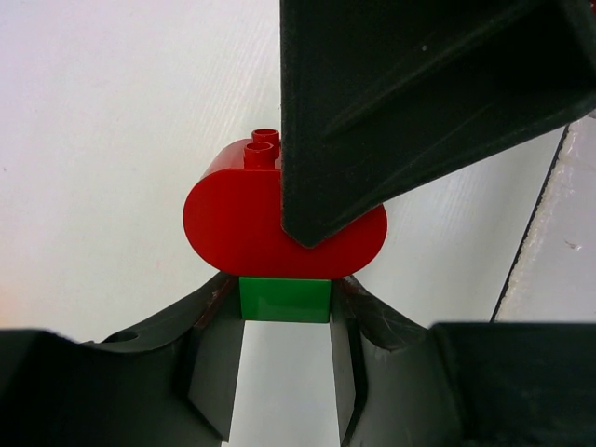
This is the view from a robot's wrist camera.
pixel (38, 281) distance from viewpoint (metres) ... 0.365
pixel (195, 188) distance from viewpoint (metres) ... 0.109
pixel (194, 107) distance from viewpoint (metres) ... 0.357
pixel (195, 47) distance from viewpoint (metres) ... 0.356
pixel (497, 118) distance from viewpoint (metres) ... 0.075
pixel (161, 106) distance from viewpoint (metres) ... 0.358
